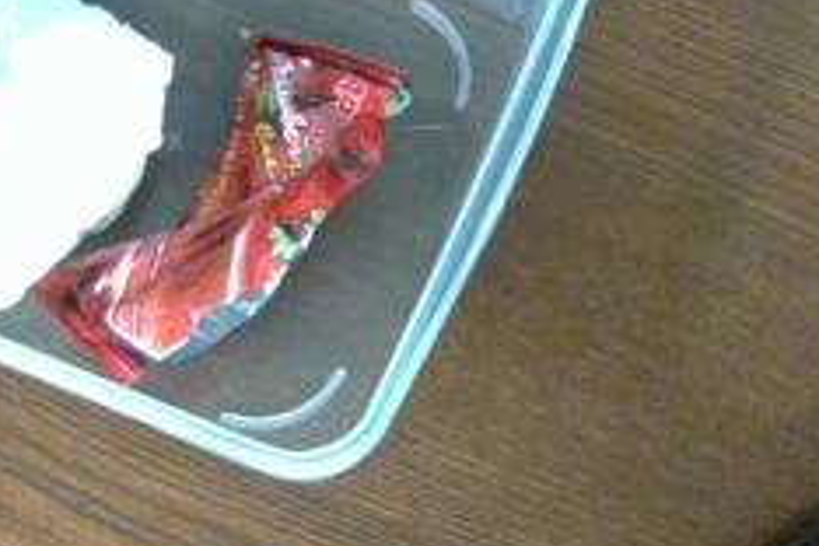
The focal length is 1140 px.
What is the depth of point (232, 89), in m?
0.344
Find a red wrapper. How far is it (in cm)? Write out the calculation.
Location: (152, 299)
Edge pixels: (95, 359), (359, 56)
Apparent size = √((359 - 95)² + (359 - 56)²) = 402 px
Real size ≈ 11.2 cm
Distance = focal length · real size / apparent size = 1140 · 11.2 / 402 = 31.8 cm
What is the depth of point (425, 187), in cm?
34.2
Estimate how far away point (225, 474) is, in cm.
32.6
